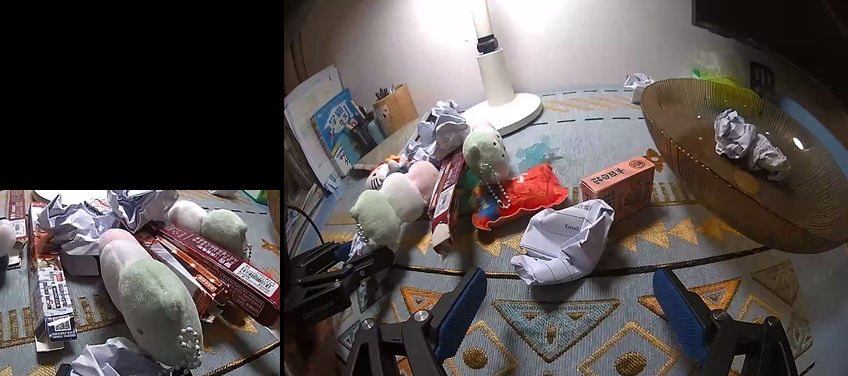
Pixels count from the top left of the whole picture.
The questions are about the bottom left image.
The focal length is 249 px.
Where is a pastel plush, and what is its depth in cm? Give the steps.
Position in the image: (153, 286)
Edges: (123, 315), (182, 282)
Size in the image = sqrt((182 - 123)^2 + (315 - 282)^2) = 68 px
Actual size: about 3.1 cm
Distance = focal length * actual size / size in the image = 249 * 3.1 / 68 = 11.4 cm
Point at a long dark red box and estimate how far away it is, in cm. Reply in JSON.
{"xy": [229, 267], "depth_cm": 15.6}
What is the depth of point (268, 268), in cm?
26.0
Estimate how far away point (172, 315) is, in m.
0.10
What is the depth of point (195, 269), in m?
0.16
